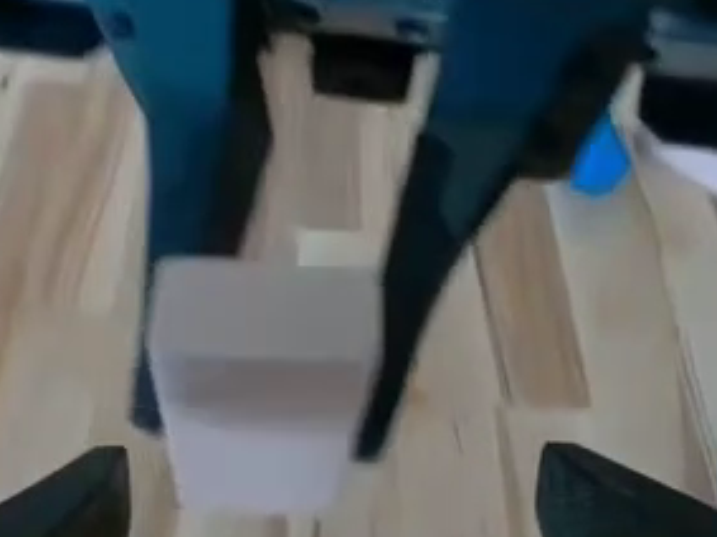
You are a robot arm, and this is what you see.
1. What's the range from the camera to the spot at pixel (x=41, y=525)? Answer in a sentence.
Along the camera's viewing axis, the spot at pixel (x=41, y=525) is 7.5 centimetres out.
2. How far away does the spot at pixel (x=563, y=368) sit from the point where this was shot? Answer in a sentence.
From the lens, the spot at pixel (x=563, y=368) is about 37.7 centimetres away.
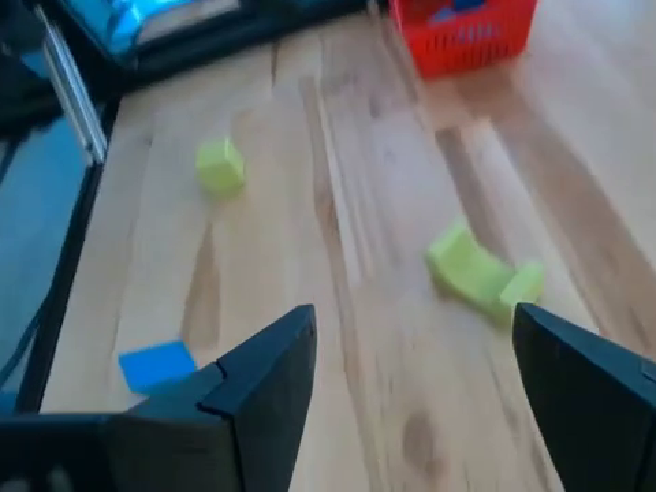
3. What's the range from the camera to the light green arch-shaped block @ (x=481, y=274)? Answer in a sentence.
Along the camera's viewing axis, the light green arch-shaped block @ (x=481, y=274) is 25.2 centimetres out.
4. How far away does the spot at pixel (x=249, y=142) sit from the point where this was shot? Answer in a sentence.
From the lens, the spot at pixel (x=249, y=142) is about 41.6 centimetres away.
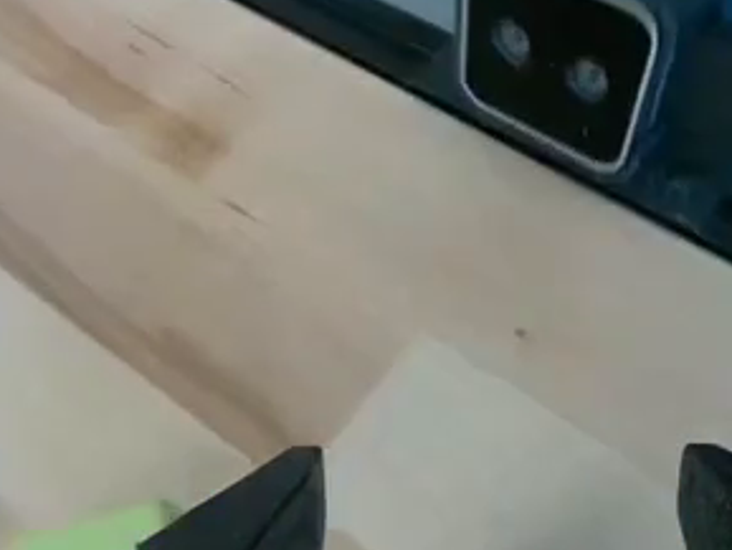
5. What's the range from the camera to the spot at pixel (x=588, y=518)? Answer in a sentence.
Along the camera's viewing axis, the spot at pixel (x=588, y=518) is 15.1 centimetres out.
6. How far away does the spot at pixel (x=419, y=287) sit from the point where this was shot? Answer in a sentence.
From the lens, the spot at pixel (x=419, y=287) is about 18.2 centimetres away.
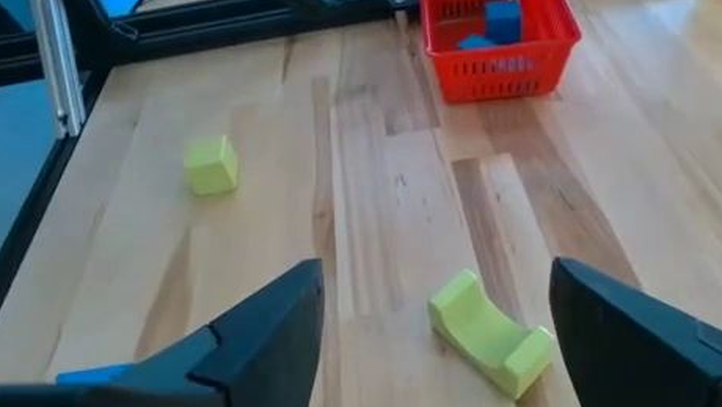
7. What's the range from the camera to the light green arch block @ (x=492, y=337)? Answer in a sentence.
Along the camera's viewing axis, the light green arch block @ (x=492, y=337) is 26.7 centimetres out.
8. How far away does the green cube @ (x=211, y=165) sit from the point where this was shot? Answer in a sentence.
From the lens, the green cube @ (x=211, y=165) is about 37.2 centimetres away.
